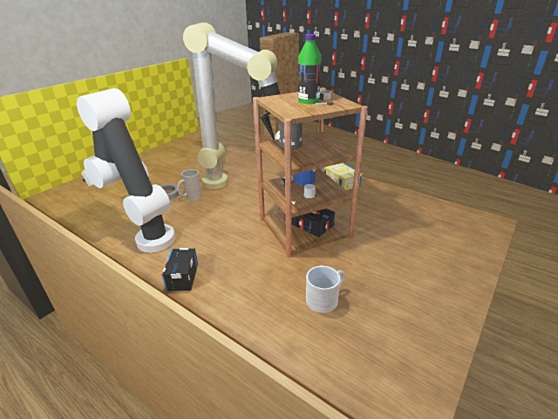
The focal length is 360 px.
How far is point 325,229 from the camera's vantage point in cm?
128.1

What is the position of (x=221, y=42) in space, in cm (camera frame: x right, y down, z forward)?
(-20.8, -59.9, 128.7)

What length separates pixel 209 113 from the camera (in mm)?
1439

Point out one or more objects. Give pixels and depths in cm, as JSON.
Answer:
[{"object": "mug", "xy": [190, 185], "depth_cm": 148.6}, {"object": "box", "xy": [180, 270], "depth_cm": 105.7}]

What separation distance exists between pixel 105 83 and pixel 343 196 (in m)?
1.282

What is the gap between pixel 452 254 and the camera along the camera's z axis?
47.03 inches

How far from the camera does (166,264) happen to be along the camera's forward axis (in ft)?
3.549

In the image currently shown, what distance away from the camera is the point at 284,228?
4.319 feet

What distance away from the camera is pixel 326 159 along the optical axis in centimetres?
109.8

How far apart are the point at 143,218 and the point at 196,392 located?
0.552 m

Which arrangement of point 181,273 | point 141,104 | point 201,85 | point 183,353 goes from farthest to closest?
point 141,104, point 201,85, point 181,273, point 183,353

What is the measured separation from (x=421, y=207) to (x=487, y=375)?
2.923ft

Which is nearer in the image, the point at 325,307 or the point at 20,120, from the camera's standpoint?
the point at 325,307

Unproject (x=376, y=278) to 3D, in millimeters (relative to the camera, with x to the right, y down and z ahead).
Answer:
(300, 211, 1109)

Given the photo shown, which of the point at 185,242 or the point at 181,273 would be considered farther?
the point at 185,242

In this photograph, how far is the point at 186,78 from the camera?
206.5cm

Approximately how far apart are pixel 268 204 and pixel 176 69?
41.42 inches

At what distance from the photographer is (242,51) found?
129.1 centimetres
